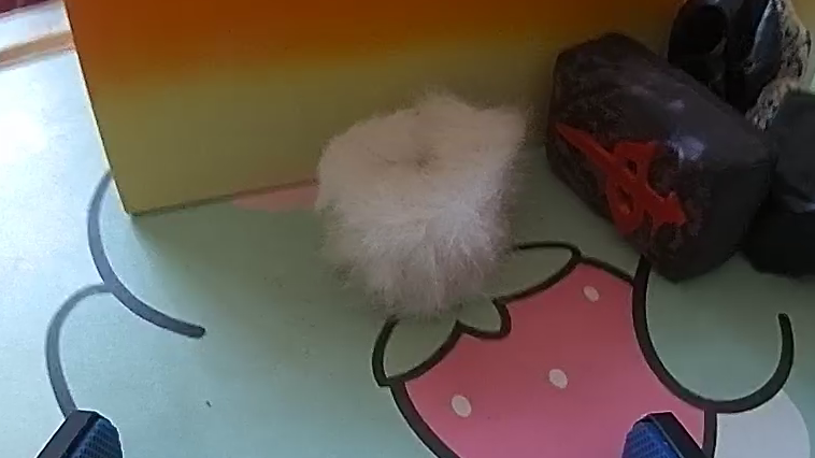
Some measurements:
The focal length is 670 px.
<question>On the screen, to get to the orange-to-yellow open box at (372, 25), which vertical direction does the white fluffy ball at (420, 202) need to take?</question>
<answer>up</answer>
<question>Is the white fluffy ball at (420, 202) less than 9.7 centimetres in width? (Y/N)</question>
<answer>Y.</answer>
